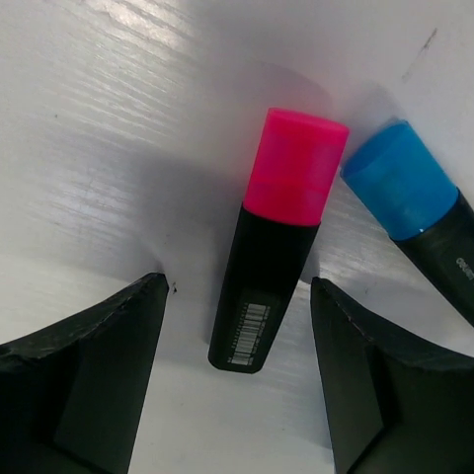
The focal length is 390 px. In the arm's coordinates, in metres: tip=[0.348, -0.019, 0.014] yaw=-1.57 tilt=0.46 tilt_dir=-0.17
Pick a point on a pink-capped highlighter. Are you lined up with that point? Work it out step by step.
Pink-capped highlighter: at (266, 266)
Where the gripper would land: (235, 283)
Error right in the image ≈ 0.011 m
Error up in the image ≈ 0.014 m
Image right, in the arm's axes = (cos(yaw), sin(yaw)) = (cos(-1.57), sin(-1.57)) = (0.001, -1.000)
Image up, in the arm's axes = (-sin(yaw), cos(yaw)) = (1.000, 0.001)
Move = error right × image right + error up × image up = 0.011 × (0.001, -1.000) + 0.014 × (1.000, 0.001) = (0.014, -0.011) m
New position = tip + move = (0.348, -0.019) + (0.014, -0.011) = (0.362, -0.030) m
Distance to move = √(0.014² + (-0.011)²) = 0.018 m
Lined up (within 0.02 m)? 0.018 < 0.02, so yes
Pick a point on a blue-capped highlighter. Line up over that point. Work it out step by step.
Blue-capped highlighter: at (447, 243)
Where the gripper would land: (235, 283)
Error right in the image ≈ 0.073 m
Error up in the image ≈ 0.022 m
Image right, in the arm's axes = (cos(yaw), sin(yaw)) = (cos(-1.57), sin(-1.57)) = (0.001, -1.000)
Image up, in the arm's axes = (-sin(yaw), cos(yaw)) = (1.000, 0.001)
Move = error right × image right + error up × image up = 0.073 × (0.001, -1.000) + 0.022 × (1.000, 0.001) = (0.022, -0.073) m
New position = tip + move = (0.348, -0.019) + (0.022, -0.073) = (0.370, -0.092) m
Distance to move = √(0.022² + (-0.073)²) = 0.076 m
Already lined up (within 0.02 m)? 0.076 ≥ 0.02, so no
